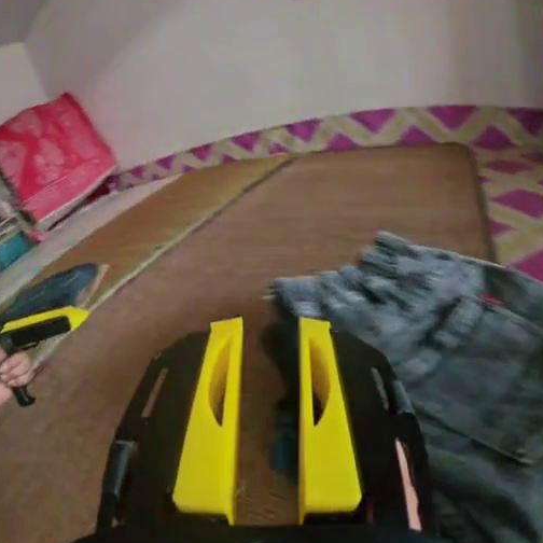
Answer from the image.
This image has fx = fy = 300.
What is the depth value of the woven mat at (356, 206)? Give it in metres. Answer in JSON. Answer: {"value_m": 0.97}
Camera-to-spot at pixel (28, 212) range? Give it in metres. Answer in JSON. Answer: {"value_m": 2.31}
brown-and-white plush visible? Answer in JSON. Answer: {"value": false}
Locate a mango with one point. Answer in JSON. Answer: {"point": null}
Estimate the distance from the camera to the spot at pixel (84, 130). Give it in metres. Answer in JSON. Answer: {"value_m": 2.58}
